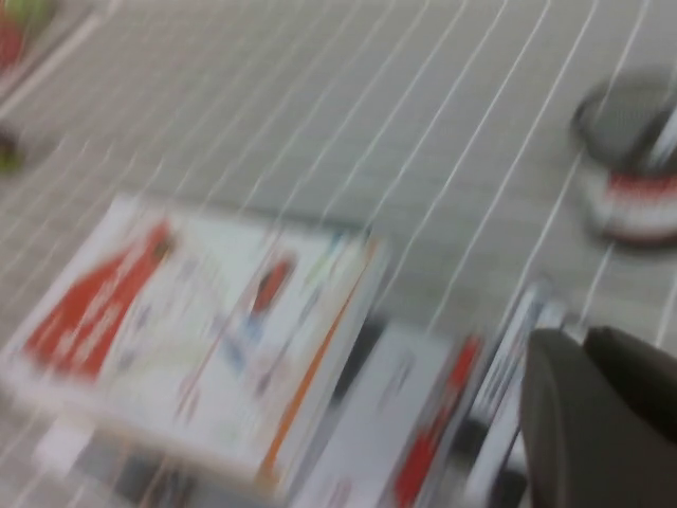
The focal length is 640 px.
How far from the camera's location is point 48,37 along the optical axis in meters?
1.10

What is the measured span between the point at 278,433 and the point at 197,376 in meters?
0.09

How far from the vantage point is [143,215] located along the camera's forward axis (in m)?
0.62

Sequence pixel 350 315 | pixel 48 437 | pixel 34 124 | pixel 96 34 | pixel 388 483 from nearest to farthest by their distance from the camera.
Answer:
pixel 388 483
pixel 350 315
pixel 48 437
pixel 34 124
pixel 96 34

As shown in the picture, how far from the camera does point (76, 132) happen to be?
0.86 meters

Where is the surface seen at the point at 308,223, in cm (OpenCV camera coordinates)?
(-2.0, -3.5, 59.3)

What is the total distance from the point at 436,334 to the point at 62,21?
3.159ft

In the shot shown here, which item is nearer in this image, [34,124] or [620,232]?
[620,232]

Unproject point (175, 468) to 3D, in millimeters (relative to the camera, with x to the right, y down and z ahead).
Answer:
(-114, 153, 475)

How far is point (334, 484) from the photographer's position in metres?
0.43

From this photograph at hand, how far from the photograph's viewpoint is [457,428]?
41.8cm

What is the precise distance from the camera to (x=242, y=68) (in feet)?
2.69

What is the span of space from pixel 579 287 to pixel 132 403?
33.8 centimetres

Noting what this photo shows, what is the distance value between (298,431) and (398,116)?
1.135 feet

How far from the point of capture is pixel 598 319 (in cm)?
43.2

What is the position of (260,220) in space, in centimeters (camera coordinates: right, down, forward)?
(-6.7, -3.9, 62.1)

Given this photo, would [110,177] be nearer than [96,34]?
Yes

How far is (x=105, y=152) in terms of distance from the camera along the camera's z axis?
2.645 ft

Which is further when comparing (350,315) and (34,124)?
(34,124)

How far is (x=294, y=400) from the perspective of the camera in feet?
1.46

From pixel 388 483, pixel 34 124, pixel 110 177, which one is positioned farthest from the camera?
pixel 34 124

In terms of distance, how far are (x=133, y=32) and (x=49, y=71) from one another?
0.15 metres

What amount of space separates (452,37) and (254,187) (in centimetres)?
27.7
